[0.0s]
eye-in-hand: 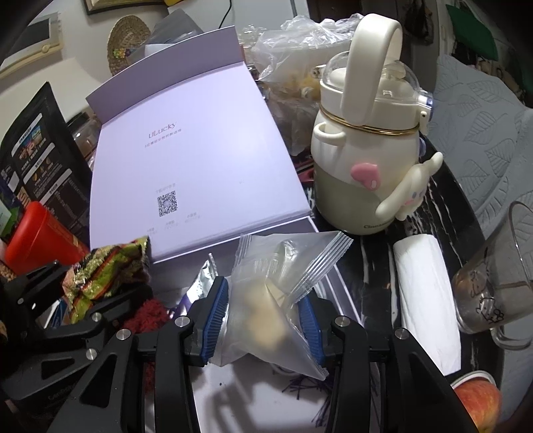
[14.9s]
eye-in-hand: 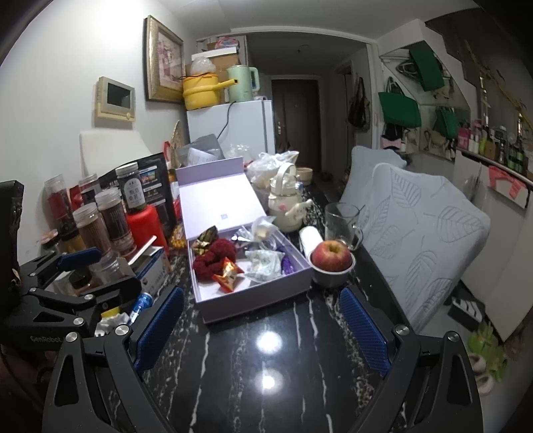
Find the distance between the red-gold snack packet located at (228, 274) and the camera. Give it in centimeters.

approx. 40.1 centimeters

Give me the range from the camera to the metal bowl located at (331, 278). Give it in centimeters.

approx. 36.7 centimeters

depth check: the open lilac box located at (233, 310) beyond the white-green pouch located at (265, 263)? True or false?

false

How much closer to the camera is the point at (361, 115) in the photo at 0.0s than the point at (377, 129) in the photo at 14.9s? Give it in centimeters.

151.4 centimeters

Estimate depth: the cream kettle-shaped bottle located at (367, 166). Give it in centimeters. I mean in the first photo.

approx. 11.9 centimeters

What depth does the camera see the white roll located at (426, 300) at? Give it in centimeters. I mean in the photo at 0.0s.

approx. 11.9 centimeters

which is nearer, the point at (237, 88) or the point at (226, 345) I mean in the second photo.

the point at (226, 345)

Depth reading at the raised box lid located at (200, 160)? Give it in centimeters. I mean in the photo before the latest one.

approx. 17.0 centimeters

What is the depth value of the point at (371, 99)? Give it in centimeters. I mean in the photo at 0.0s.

approx. 8.7 centimeters

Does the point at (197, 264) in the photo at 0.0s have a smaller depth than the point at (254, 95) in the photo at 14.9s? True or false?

true

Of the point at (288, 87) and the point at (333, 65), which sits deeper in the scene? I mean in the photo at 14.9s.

the point at (288, 87)

